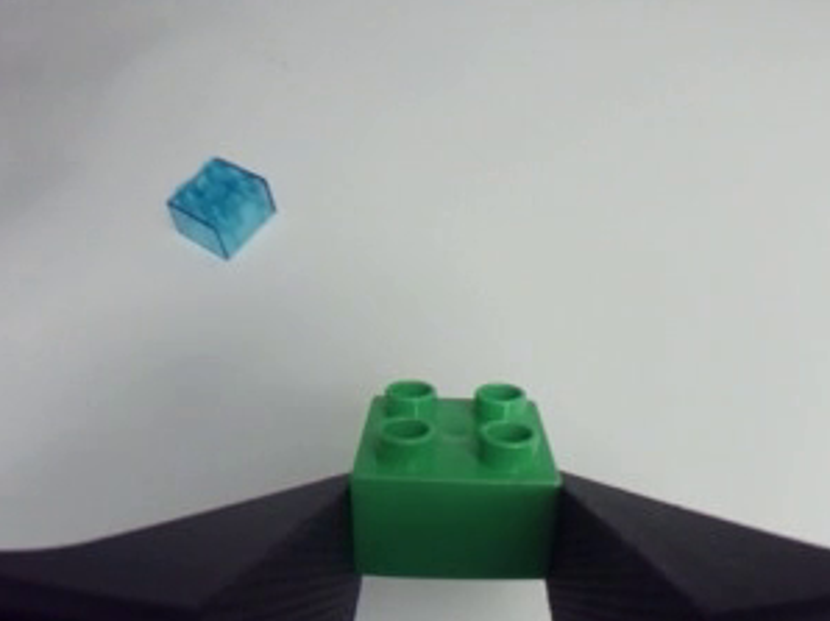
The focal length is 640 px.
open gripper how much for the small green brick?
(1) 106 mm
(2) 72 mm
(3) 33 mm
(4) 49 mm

3

